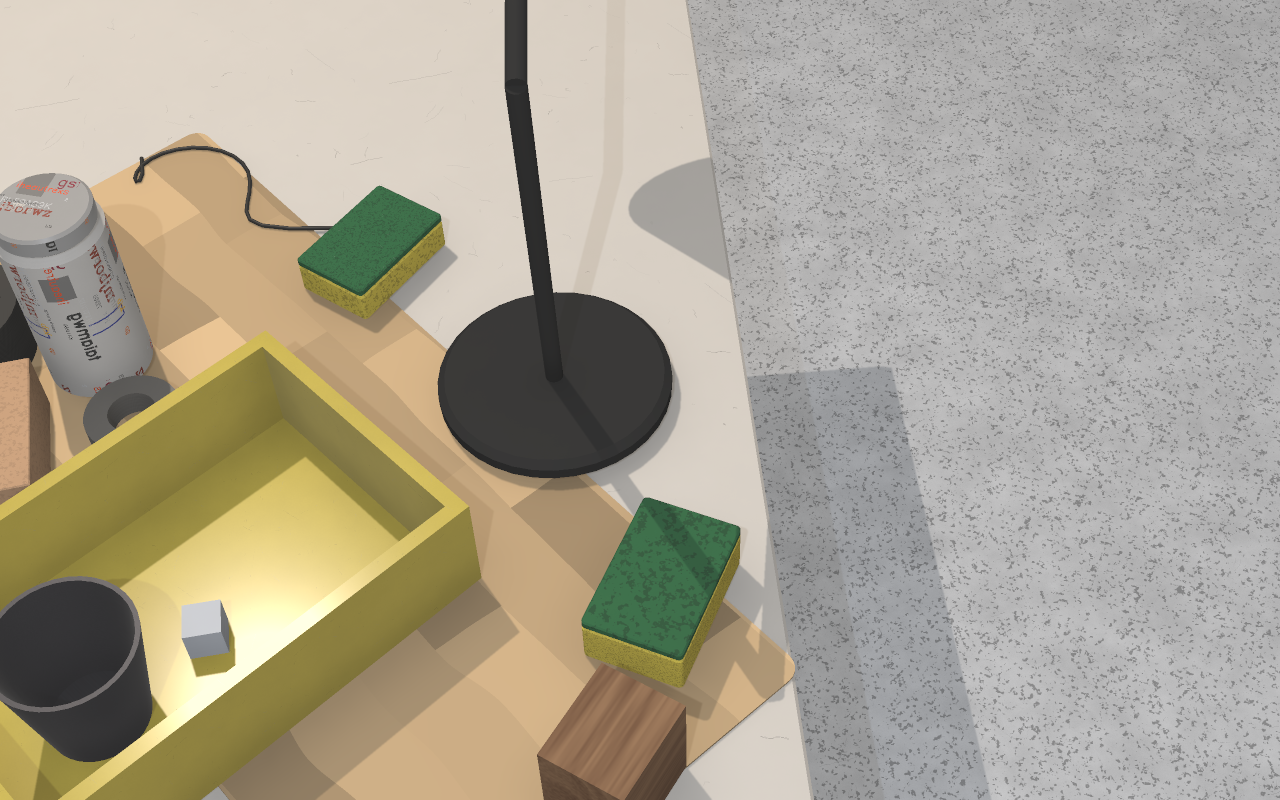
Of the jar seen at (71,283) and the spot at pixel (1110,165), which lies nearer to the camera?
The jar seen at (71,283) is the nearer one.

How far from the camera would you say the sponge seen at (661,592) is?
Around 1.00 m.

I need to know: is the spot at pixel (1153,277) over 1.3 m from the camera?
yes

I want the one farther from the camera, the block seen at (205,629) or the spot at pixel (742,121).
The spot at pixel (742,121) sits farther back.

